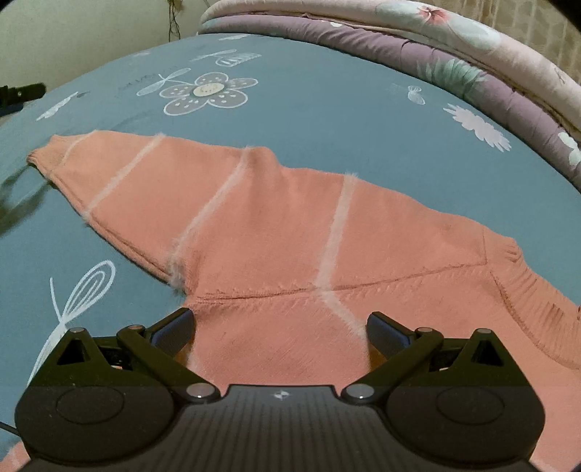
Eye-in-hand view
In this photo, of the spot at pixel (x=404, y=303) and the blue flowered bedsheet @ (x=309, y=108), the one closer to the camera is the spot at pixel (x=404, y=303).
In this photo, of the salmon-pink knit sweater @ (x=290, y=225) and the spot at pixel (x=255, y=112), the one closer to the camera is the salmon-pink knit sweater @ (x=290, y=225).
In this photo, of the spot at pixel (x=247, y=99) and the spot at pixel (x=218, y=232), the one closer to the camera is the spot at pixel (x=218, y=232).
